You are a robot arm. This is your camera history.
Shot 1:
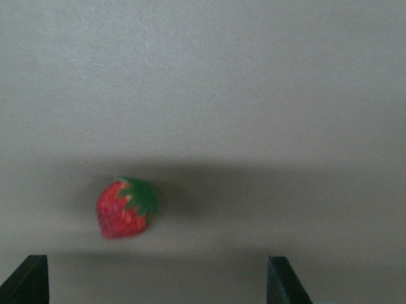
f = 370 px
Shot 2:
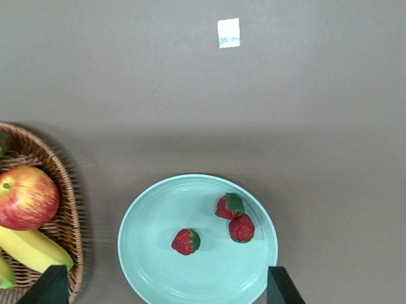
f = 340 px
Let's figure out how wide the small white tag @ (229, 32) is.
25 mm

